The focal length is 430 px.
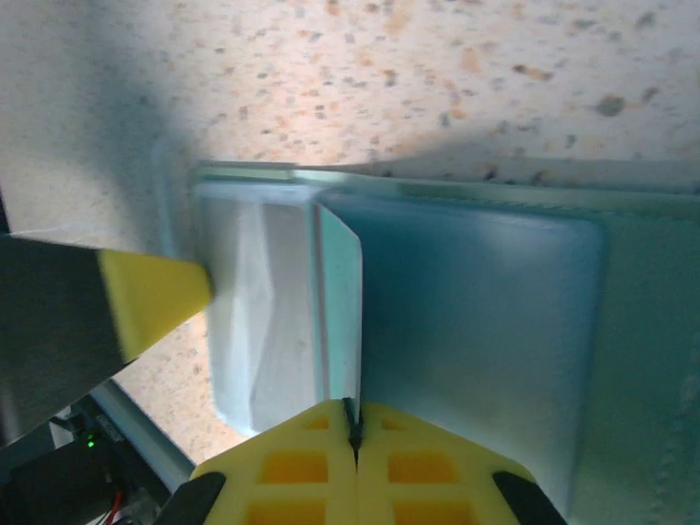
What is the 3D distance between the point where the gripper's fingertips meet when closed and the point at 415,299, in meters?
0.031

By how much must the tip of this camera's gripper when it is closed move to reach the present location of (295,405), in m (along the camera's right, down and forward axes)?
(-0.020, 0.012, 0.051)

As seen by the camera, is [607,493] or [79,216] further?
[79,216]

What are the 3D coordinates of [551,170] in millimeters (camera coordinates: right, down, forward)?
(37, -18, 78)

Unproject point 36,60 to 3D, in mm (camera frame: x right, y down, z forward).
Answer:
(-197, -129, 266)

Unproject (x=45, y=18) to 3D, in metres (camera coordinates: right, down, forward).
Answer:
(-0.171, -0.139, 0.238)

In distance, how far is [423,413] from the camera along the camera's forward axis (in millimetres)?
104

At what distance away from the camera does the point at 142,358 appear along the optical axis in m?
0.260

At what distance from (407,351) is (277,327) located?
0.054 meters

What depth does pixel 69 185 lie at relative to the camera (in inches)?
11.03

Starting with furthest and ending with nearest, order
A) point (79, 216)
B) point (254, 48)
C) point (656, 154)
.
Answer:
point (79, 216) > point (254, 48) > point (656, 154)

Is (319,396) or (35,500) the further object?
(35,500)

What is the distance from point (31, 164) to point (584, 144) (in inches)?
15.78

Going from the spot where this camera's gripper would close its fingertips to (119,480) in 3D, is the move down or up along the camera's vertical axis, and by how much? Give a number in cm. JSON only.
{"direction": "down", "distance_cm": 13.0}

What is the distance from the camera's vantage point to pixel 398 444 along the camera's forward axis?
0.234ft

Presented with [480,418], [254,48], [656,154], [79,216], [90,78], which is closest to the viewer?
[656,154]

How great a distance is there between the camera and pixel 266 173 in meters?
0.135

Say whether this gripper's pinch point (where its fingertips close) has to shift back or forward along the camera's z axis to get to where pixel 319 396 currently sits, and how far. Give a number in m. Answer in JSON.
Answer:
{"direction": "forward", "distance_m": 0.038}

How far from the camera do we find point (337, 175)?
11.5 centimetres

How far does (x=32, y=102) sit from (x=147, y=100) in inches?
7.25

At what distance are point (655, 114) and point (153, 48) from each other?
0.559ft

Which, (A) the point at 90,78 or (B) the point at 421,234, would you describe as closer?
(B) the point at 421,234

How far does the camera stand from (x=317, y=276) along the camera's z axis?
0.122 meters

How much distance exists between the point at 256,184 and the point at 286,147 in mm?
19

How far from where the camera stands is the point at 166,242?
0.197m

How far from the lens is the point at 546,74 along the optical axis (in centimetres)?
7.5

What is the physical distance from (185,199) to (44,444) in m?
0.325
